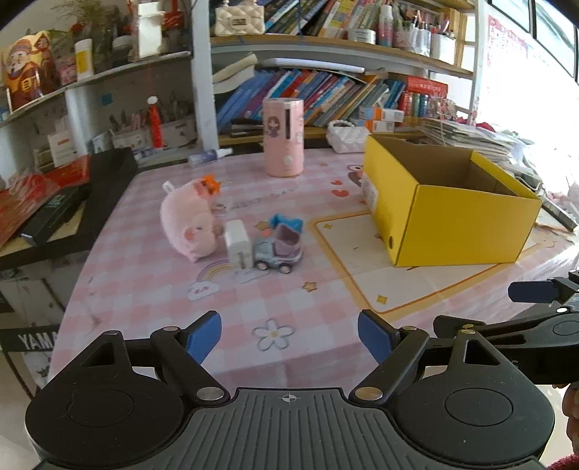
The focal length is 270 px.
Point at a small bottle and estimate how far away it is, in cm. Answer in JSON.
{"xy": [208, 156], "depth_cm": 61.6}
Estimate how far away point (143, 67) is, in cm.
60.4
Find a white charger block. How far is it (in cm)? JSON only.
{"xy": [237, 244], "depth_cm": 30.3}
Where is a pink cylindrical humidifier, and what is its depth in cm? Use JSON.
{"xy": [283, 137], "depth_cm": 49.5}
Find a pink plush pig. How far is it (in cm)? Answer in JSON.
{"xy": [190, 222], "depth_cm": 31.8}
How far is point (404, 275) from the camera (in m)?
0.317
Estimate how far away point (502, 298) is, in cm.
27.8
